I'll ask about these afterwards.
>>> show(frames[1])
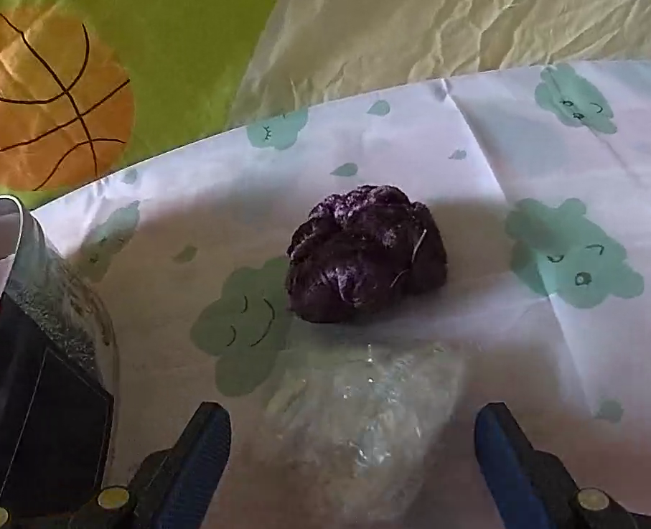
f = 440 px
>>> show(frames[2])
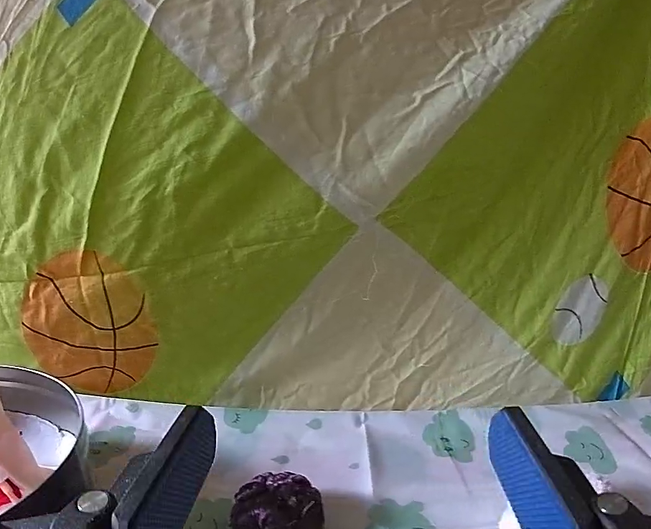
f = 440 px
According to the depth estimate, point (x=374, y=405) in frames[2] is 396 mm from the camera.
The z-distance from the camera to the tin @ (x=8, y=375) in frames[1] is 106 mm.
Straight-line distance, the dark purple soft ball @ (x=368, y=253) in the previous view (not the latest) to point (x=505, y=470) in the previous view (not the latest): 74 mm.
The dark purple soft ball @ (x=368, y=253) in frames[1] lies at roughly 133 mm from the camera.
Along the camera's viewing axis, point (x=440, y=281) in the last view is 374 mm out.
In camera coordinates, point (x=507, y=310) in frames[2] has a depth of 377 mm.
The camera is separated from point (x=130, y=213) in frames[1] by 259 mm.
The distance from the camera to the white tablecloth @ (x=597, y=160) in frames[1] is 177 mm.
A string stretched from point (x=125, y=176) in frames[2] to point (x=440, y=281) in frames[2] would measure 280 mm.
